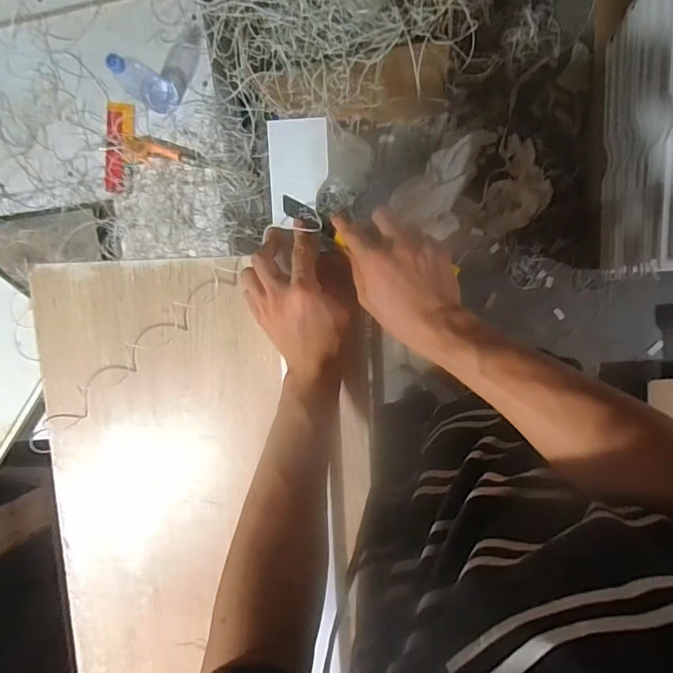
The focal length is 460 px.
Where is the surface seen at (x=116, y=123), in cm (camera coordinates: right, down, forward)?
(-50.4, -49.5, 109.9)

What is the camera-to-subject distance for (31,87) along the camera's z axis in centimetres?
112.0

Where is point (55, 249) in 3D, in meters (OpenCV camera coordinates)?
(-0.654, -0.205, 1.131)

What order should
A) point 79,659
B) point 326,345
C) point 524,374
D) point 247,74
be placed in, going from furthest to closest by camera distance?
point 247,74 → point 79,659 → point 326,345 → point 524,374

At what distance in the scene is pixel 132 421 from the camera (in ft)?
1.85

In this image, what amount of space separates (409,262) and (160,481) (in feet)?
1.33

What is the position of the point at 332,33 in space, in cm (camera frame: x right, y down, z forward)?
(-0.5, -62.6, 94.0)

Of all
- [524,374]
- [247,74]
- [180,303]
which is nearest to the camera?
[524,374]

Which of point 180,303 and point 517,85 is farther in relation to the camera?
point 517,85

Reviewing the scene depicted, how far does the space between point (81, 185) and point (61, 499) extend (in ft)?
2.72

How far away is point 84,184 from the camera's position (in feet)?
3.74

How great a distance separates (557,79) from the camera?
120.1 centimetres

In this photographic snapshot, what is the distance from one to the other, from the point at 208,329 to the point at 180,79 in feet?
2.65

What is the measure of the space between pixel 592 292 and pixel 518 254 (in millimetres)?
239

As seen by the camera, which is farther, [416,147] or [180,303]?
[416,147]

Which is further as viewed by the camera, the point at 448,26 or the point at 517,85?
the point at 517,85

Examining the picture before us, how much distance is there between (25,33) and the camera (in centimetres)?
108.5

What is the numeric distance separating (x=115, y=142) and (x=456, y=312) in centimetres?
102.5

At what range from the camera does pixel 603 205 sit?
1099mm

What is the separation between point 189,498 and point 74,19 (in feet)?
3.62

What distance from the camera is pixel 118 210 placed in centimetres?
112.4

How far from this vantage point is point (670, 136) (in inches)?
32.69

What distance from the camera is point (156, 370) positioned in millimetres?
547
